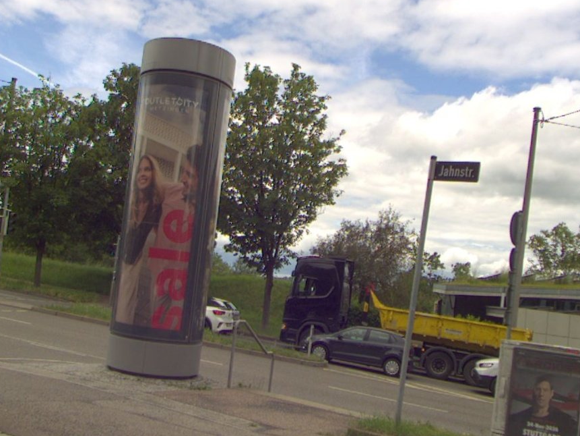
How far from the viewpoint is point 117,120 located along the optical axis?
118 feet

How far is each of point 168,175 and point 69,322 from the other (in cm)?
1302

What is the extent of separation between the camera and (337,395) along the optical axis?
1617cm

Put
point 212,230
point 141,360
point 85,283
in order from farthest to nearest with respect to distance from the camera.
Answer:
point 85,283 > point 212,230 > point 141,360

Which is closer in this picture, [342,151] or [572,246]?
[342,151]

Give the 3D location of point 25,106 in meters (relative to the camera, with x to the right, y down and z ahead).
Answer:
(-14.06, -5.65, 34.96)

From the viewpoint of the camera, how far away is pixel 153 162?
9.66 meters

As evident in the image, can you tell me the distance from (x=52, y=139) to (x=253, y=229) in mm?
11729

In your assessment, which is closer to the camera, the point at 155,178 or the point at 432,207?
the point at 432,207

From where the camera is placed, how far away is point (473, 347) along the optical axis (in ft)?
81.4

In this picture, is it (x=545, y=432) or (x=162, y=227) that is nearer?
(x=545, y=432)

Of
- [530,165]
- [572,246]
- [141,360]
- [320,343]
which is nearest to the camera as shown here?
[141,360]

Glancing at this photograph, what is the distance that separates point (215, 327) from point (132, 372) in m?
14.4

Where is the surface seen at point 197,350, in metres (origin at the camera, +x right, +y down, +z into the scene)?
(-1.40, 1.92, 9.83)

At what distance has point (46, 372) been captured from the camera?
913 cm

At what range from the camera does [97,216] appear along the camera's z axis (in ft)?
123

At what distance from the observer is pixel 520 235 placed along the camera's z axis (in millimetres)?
12388

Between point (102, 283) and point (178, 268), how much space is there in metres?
32.5

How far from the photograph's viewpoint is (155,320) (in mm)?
9471

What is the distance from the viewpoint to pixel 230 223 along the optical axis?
3206 cm

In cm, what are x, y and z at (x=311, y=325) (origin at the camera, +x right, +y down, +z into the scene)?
(82, 410, 2616)

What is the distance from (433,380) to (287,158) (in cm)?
1209

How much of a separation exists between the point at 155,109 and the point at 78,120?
27.8 metres
